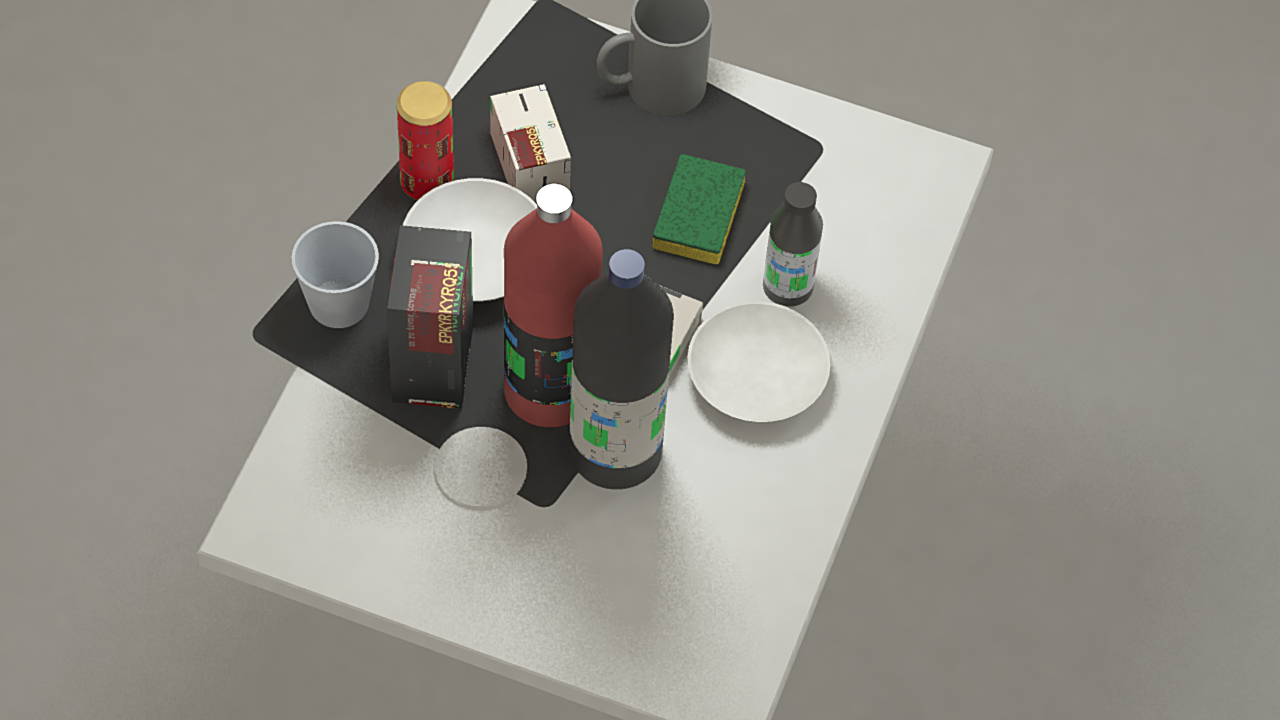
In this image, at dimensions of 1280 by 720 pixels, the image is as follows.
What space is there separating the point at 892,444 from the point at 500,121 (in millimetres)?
921

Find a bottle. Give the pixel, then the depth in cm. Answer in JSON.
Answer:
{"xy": [793, 247], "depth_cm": 282.4}

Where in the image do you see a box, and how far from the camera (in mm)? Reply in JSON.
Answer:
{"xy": [529, 140], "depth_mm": 2925}

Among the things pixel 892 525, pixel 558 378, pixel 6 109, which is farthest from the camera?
pixel 6 109

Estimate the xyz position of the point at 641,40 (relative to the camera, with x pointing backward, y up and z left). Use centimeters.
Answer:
(-294.7, 31.6, -0.1)

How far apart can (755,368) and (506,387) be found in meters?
0.242

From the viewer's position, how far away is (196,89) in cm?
391.8

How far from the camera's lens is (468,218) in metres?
2.941

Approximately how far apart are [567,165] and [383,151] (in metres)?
0.988

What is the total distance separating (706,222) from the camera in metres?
2.928

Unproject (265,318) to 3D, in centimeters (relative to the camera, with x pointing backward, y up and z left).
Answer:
(-287.8, 4.0, 36.2)

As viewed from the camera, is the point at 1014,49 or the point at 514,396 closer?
the point at 514,396

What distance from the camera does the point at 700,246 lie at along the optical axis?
9.557ft

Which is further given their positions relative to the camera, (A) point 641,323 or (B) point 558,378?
(B) point 558,378

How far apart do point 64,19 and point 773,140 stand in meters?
1.335

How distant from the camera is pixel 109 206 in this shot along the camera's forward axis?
381.3 cm

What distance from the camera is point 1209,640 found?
11.603 ft

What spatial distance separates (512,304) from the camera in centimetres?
268.0

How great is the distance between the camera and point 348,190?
12.599ft
